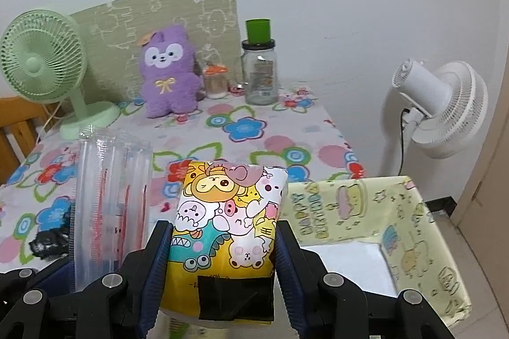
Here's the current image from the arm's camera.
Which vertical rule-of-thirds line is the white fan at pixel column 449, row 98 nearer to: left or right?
right
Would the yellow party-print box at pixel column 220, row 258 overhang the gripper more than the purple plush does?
no
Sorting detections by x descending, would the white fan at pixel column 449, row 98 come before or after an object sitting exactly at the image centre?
before
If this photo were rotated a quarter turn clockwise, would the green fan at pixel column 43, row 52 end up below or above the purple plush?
above
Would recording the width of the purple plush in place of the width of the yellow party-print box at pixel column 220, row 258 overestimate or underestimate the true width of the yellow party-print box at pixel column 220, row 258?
overestimate
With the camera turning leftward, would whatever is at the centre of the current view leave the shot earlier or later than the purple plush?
earlier
